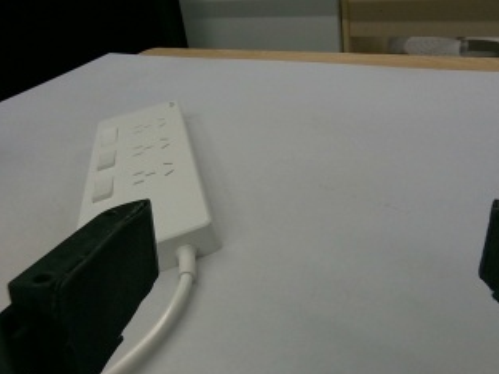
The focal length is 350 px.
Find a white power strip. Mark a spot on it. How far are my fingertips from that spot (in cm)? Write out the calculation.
Where the fingertips would meet: at (313, 208), depth ≈ 11.2 cm
White power strip: at (143, 167), depth ≈ 27.4 cm
Ahead = object depth - fingertip depth = 27.4 - 11.2 = 16.2 cm
Right of the fingertips ≈ -12.2 cm
Down from the fingertips ≈ -2.3 cm
Straight-line distance = √(ahead² + right² + down²) = √(16.2² + (-12.2)² + (-2.3)²) = 20.4 cm
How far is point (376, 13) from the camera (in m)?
1.411
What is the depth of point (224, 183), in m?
0.284
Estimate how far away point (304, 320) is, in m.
0.179
